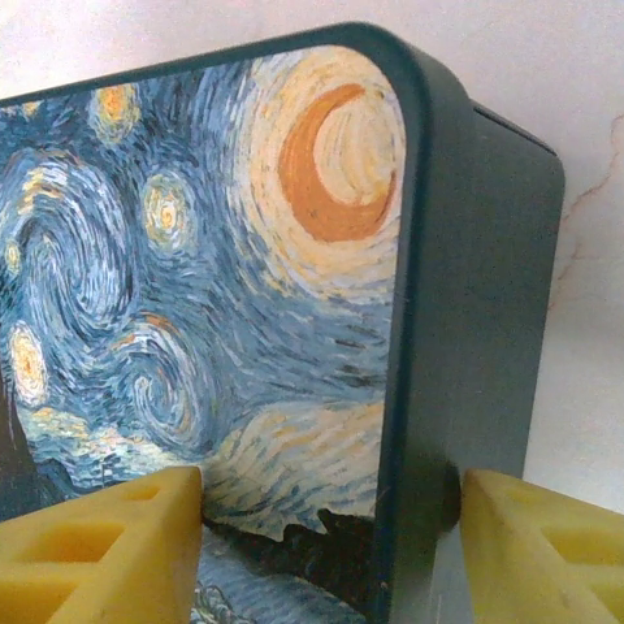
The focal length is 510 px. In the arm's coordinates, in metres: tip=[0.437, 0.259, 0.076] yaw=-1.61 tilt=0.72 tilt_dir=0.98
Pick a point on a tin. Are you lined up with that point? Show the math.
Tin: at (173, 260)
Going straight down, the gripper lands at: (333, 495)
Error right in the image ≈ -0.027 m
Error up in the image ≈ 0.043 m
Image right, in the arm's axes = (cos(yaw), sin(yaw)) = (cos(-1.61), sin(-1.61)) = (-0.039, -0.999)
Image up, in the arm's axes = (-sin(yaw), cos(yaw)) = (0.999, -0.039)
Move = error right × image right + error up × image up = -0.027 × (-0.039, -0.999) + 0.043 × (0.999, -0.039) = (0.044, 0.025) m
Target = tip + move = (0.437, 0.259) + (0.044, 0.025) = (0.481, 0.284) m
Distance to move = √(0.044² + 0.025²) = 0.051 m
Lined up (within 0.02 m)? 0.051 ≥ 0.02, so no
